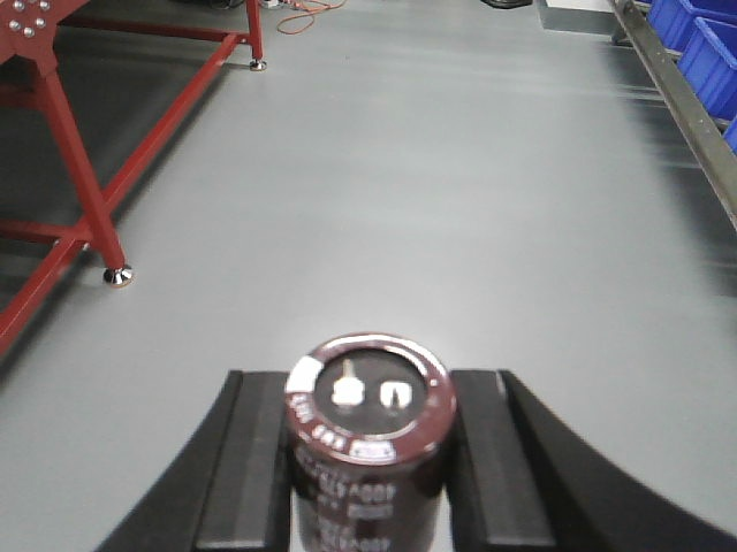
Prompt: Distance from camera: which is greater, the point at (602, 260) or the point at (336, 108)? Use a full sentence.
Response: In this photo, of the point at (602, 260) and the point at (336, 108), the more distant one is the point at (336, 108).

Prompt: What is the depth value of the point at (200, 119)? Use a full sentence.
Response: The depth at the point at (200, 119) is 2.21 metres.

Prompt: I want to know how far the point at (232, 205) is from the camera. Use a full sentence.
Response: The point at (232, 205) lies at roughly 1.85 metres from the camera.

